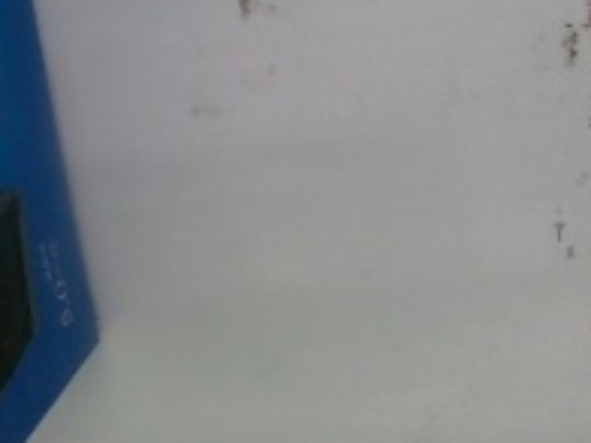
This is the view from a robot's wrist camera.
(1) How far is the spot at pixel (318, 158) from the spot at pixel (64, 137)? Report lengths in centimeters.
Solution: 10 centimeters
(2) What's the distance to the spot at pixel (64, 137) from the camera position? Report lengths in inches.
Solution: 10 inches
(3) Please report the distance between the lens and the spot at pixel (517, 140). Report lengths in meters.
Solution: 0.25 meters
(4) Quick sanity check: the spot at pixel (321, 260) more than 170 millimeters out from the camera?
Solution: Yep
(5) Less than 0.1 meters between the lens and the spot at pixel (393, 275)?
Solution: Nope
